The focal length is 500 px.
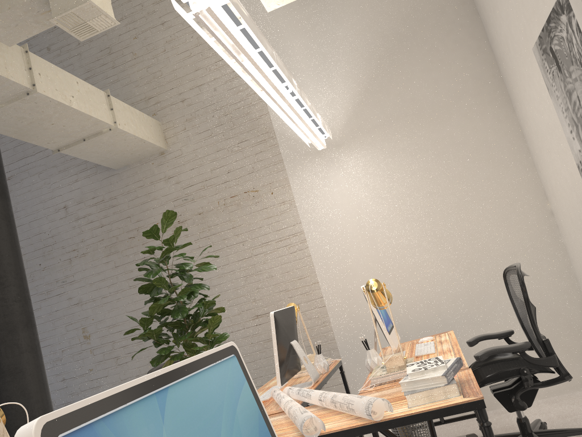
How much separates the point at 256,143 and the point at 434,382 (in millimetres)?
3218

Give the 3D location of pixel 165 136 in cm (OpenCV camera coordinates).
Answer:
(-124, -88, 495)

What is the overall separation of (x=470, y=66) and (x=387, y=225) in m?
1.50

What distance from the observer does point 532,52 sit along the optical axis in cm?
327

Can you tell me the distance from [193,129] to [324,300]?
2055 millimetres

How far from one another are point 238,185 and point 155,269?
2541 millimetres

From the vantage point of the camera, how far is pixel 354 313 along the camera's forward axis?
4.34 m

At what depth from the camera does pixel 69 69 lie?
17.4 ft

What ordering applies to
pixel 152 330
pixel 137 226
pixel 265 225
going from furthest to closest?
pixel 137 226 → pixel 265 225 → pixel 152 330

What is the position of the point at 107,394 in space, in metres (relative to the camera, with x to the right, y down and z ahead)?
(-0.19, 0.18, 0.53)

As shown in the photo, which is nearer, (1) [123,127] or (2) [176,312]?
(2) [176,312]

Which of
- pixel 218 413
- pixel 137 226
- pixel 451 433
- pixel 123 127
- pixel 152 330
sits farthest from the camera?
pixel 137 226

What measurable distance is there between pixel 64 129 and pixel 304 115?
1.88 metres

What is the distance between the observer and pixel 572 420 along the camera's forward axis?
334 centimetres

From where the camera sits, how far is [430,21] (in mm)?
4361

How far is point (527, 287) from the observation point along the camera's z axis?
401cm

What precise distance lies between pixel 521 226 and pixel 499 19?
1.60m

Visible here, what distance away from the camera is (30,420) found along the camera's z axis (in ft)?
11.9

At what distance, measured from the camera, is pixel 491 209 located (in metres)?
4.12

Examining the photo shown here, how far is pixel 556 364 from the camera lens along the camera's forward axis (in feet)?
8.81

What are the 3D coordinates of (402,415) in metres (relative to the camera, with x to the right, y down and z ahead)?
(0.41, 0.69, 1.84)

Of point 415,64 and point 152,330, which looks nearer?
point 152,330
